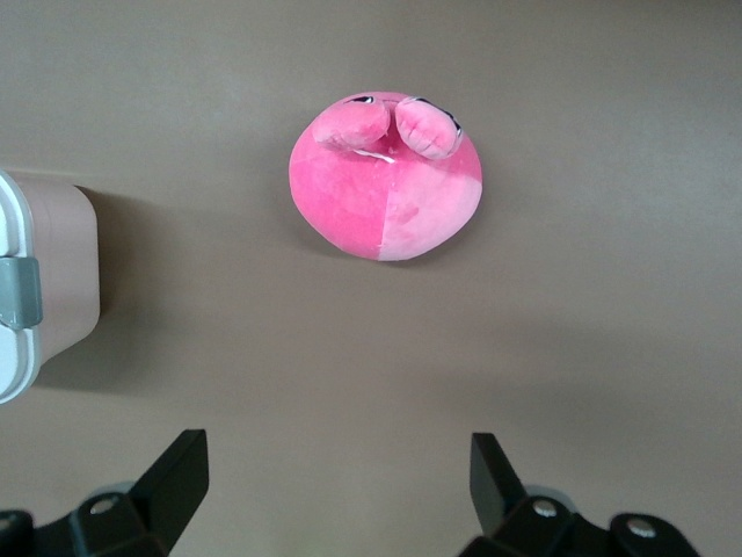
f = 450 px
- What's the distance from the claw tips to the lid?
A: 38.8 cm
B: 76.9 cm
C: 302.1 cm
D: 152.4 cm
- A
- What's the distance from the claw tips to the plush?
A: 6.3 cm
B: 53.8 cm
C: 12.9 cm
D: 26.3 cm
- D
